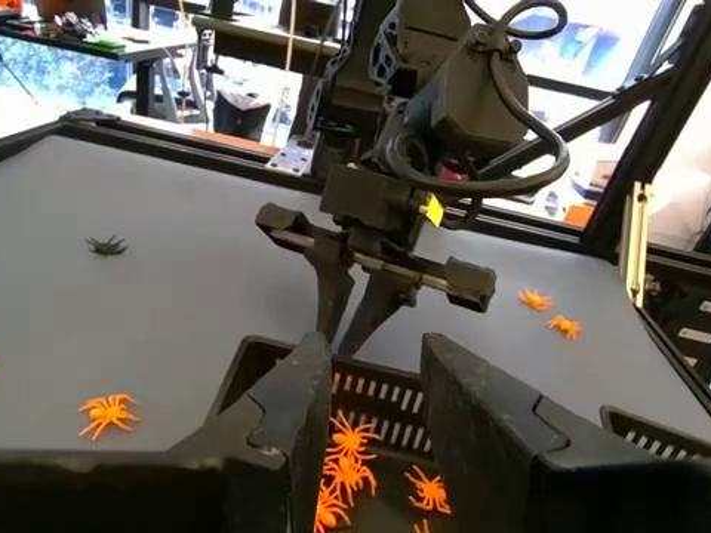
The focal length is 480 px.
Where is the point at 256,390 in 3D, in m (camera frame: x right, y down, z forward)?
(-0.015, 0.019, 0.074)

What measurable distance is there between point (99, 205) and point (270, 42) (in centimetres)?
62.8

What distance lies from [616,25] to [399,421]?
11.571 feet

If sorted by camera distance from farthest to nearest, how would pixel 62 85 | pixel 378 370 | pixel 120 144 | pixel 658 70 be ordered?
pixel 62 85, pixel 120 144, pixel 658 70, pixel 378 370

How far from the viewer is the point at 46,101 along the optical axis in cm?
299.3

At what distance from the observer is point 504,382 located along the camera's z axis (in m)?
0.078

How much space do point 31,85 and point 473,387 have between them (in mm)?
3761

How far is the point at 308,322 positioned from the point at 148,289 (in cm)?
13.2

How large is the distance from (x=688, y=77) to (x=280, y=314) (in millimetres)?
505

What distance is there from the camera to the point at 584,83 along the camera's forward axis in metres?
3.223

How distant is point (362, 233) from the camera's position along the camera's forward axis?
0.329 meters

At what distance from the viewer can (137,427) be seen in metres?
0.264

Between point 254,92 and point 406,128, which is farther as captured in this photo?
point 254,92

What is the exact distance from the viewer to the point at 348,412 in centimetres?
28.1

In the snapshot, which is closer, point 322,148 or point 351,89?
point 351,89

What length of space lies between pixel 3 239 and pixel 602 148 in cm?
325.0

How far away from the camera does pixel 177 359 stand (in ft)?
1.037

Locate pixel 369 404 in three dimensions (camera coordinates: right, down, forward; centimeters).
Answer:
(0.8, 8.0, 27.9)

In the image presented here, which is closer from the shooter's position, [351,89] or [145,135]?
[351,89]

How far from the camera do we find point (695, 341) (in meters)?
0.679

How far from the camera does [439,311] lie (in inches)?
17.70

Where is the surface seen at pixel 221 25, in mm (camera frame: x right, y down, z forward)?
(-275, -493, 965)

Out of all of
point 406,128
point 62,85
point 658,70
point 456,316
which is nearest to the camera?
point 406,128
